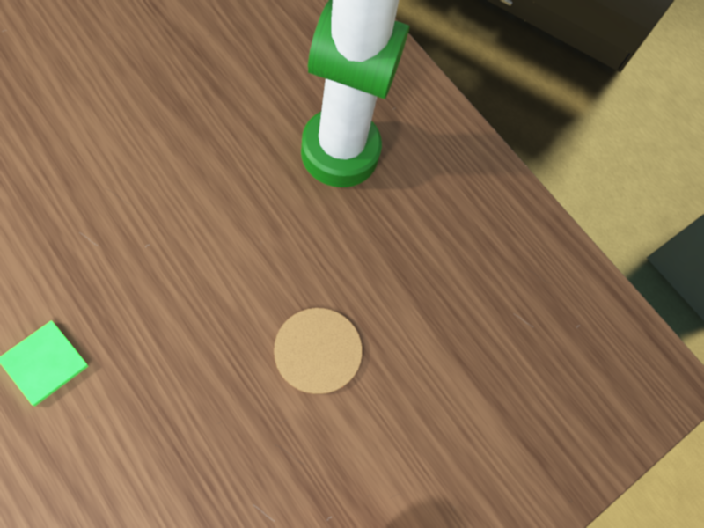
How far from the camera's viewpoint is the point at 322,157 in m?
0.76

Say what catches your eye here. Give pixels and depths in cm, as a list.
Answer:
- tile (42, 363): 66.0 cm
- coaster (318, 351): 69.9 cm

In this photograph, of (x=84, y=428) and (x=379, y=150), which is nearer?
(x=84, y=428)

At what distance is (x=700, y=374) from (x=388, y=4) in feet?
1.74

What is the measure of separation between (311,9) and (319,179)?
0.26 meters

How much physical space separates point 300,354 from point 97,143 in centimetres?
34.2

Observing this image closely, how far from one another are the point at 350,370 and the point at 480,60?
1354 millimetres

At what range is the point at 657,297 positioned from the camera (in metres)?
1.60

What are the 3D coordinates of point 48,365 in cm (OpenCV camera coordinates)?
(-30.0, 10.1, 66.0)

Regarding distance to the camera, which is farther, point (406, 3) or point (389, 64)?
point (406, 3)

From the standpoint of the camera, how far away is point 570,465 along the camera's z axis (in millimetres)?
687

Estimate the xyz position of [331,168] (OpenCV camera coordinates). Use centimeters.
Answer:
(-2.3, -10.8, 75.1)

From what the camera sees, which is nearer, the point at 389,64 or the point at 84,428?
the point at 389,64

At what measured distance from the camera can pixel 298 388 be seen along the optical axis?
0.68 meters

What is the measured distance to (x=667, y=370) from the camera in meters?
0.74

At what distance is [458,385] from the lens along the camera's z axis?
0.71 m

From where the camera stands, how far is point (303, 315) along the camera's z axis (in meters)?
0.71

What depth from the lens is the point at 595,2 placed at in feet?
5.39
